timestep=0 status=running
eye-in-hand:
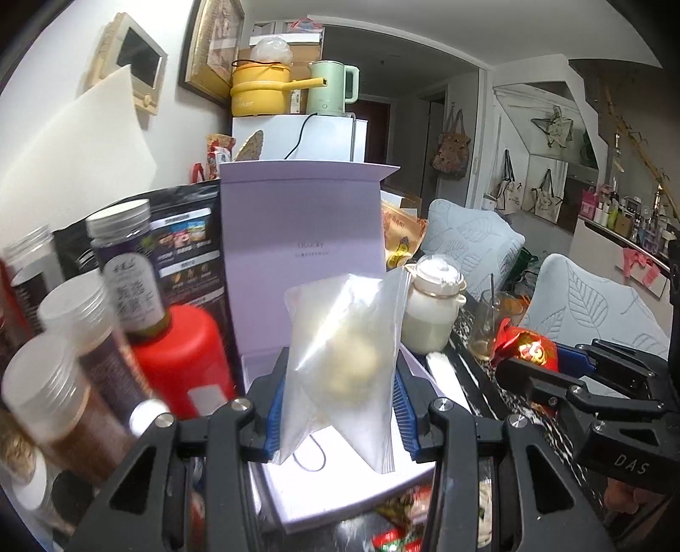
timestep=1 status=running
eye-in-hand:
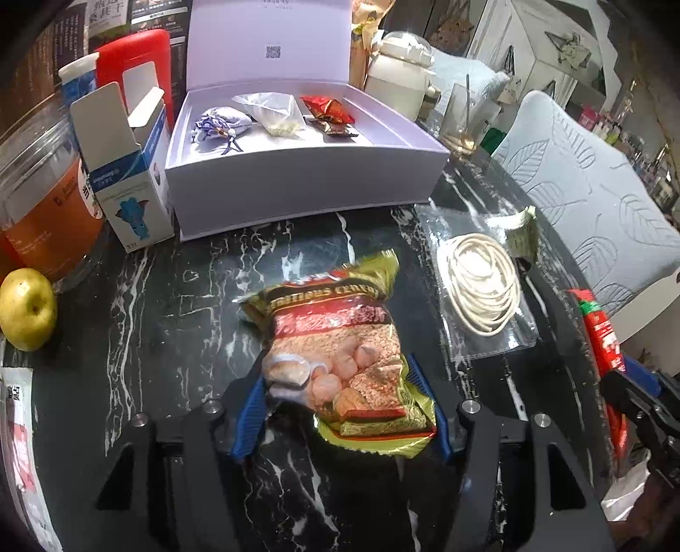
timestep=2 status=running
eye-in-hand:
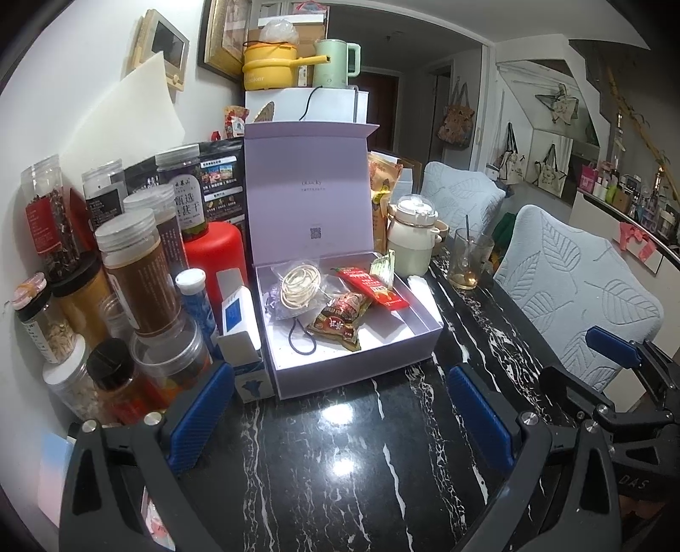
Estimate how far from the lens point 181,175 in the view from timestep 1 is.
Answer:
4.7 in.
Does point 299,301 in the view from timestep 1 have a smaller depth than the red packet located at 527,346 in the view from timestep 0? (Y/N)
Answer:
Y.
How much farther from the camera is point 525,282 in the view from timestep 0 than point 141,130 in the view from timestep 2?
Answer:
55.1 in.
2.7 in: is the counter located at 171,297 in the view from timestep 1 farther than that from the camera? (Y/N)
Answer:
Y.
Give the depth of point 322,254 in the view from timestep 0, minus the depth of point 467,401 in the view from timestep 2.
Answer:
10.0 in.
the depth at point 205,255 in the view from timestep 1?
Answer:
6.1 in.
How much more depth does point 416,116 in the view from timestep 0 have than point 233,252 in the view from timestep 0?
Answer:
96.2 in.
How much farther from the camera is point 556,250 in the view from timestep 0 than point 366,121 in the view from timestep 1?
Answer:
51.9 in.
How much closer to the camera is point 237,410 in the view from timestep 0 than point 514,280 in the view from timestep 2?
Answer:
18.0 in.
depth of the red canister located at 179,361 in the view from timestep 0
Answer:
7.3 in.
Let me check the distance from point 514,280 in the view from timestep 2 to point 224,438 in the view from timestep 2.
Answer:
25.7 in.
